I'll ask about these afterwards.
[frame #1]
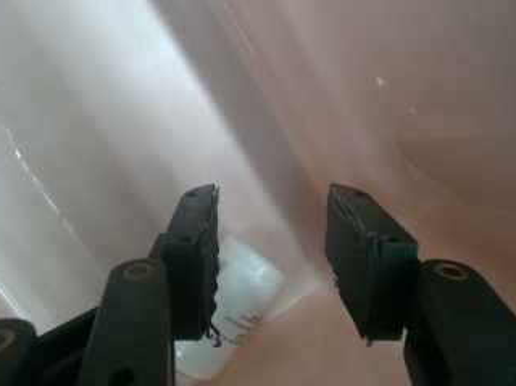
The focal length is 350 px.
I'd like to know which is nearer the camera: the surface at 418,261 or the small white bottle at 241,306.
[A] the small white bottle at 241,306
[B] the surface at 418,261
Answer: [B] the surface at 418,261
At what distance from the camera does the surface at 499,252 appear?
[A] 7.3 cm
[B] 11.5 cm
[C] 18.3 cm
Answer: [C] 18.3 cm
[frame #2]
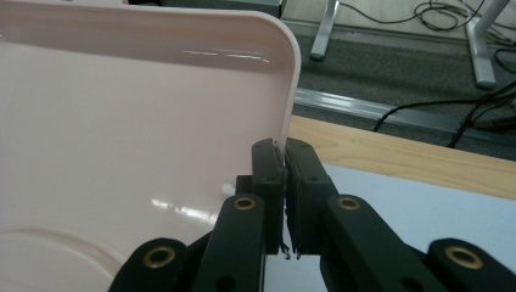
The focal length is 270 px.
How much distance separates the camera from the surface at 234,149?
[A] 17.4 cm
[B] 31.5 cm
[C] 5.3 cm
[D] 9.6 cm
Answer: [A] 17.4 cm
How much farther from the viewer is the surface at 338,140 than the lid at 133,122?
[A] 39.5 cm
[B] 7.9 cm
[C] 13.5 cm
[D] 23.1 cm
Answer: [C] 13.5 cm
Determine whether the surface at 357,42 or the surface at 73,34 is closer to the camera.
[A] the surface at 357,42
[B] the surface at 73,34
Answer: [B] the surface at 73,34
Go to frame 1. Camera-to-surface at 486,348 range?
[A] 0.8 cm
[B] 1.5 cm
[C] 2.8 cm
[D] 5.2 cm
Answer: [D] 5.2 cm
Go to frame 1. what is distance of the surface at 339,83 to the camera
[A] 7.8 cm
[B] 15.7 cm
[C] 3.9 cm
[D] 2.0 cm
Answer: [B] 15.7 cm
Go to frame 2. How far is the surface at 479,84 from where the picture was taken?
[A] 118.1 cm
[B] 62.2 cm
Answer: [A] 118.1 cm
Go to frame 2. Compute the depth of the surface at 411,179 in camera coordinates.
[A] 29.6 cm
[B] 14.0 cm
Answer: [A] 29.6 cm
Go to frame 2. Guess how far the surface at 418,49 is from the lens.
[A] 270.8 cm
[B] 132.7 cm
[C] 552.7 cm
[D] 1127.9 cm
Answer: [B] 132.7 cm
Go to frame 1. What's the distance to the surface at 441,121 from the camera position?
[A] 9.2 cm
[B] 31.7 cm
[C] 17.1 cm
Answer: [C] 17.1 cm
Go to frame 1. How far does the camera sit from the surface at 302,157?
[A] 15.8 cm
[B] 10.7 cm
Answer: [A] 15.8 cm
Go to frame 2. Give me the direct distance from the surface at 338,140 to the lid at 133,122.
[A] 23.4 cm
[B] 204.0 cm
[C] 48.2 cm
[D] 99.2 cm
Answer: [A] 23.4 cm
